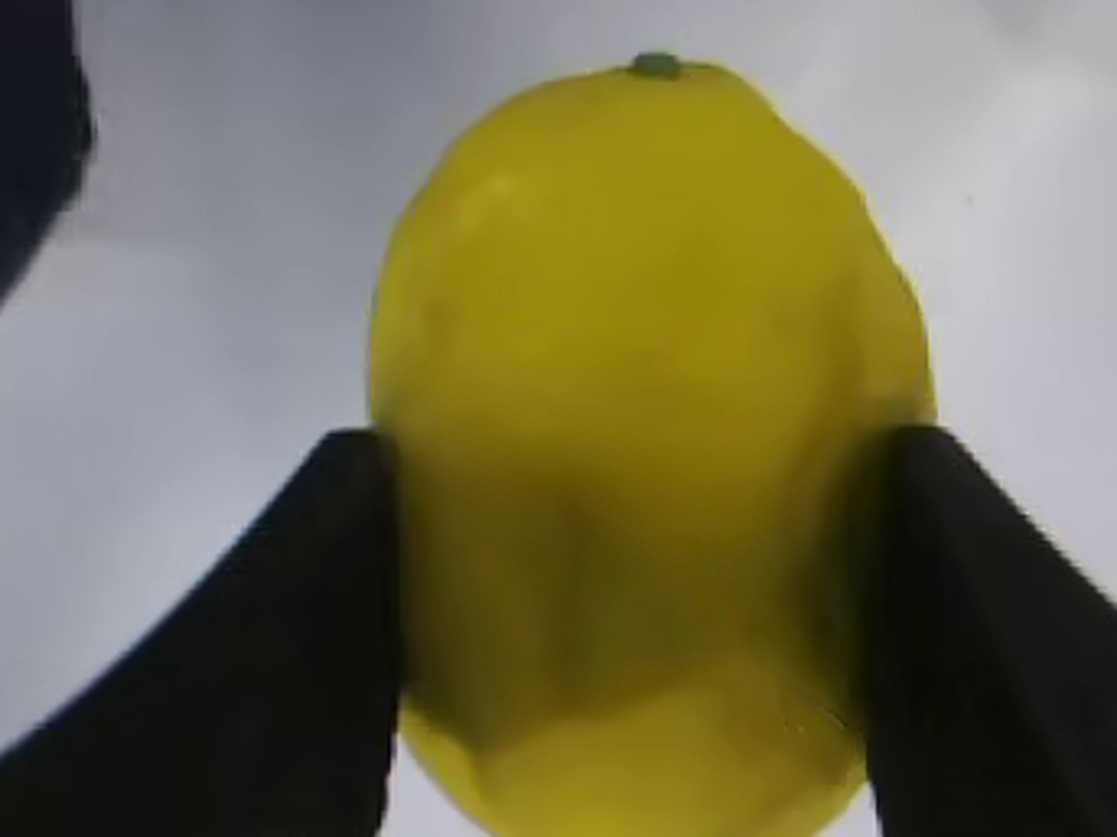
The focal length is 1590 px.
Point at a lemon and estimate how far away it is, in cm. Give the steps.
Location: (649, 343)
Opposite edges: (402, 475), (861, 475)
Apparent size = 861 − 402 = 459 px
Physical size ≈ 3.3 cm
Depth = focal length × physical size ÷ apparent size = 1590 × 3.3 ÷ 459 = 11.4 cm
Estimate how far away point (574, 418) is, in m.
0.110
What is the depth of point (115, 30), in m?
0.240
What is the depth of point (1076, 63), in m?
0.195
